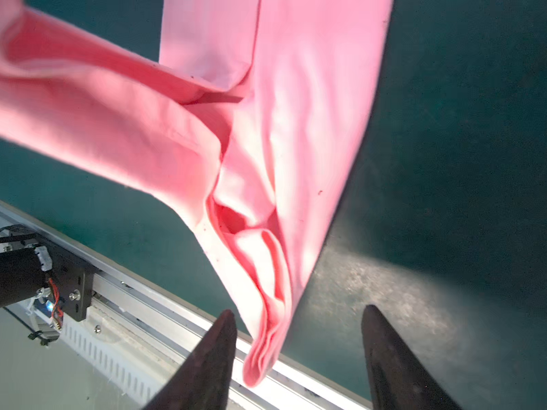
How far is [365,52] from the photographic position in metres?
0.15

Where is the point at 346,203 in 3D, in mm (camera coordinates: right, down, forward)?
(54, -2, 164)

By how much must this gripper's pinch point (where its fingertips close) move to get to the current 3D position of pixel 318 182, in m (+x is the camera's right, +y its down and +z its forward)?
(0.026, -0.062, 0.068)

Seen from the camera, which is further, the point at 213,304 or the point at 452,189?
the point at 213,304

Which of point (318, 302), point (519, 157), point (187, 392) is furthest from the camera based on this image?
point (318, 302)

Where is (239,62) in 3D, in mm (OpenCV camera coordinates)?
(-26, -105, 180)

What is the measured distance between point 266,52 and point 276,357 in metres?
0.22

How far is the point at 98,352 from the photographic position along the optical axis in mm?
311

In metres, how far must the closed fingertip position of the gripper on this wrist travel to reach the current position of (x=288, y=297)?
0.08

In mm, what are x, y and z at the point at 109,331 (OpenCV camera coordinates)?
(-193, 140, 299)

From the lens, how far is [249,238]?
170mm

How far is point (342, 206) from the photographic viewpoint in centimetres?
16.6

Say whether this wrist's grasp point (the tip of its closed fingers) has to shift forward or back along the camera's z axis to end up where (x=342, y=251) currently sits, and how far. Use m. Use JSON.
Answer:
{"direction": "forward", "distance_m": 0.073}

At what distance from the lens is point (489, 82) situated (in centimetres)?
12.2

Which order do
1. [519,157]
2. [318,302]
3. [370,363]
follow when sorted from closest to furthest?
1. [370,363]
2. [519,157]
3. [318,302]

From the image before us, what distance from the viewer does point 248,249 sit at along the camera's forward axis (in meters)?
0.17

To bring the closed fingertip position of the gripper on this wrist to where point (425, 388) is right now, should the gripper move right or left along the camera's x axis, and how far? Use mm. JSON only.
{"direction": "right", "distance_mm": 31}

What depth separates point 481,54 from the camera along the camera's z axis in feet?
0.40

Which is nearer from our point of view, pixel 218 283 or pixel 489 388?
pixel 489 388

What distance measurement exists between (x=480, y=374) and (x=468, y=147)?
0.13 metres

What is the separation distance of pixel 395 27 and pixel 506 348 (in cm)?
20.0

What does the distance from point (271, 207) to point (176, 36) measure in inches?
7.03

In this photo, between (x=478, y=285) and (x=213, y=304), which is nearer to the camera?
(x=478, y=285)

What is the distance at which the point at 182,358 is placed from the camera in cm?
25.1

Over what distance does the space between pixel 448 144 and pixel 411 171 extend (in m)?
0.03

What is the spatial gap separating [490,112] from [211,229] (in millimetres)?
196

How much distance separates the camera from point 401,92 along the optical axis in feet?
0.47
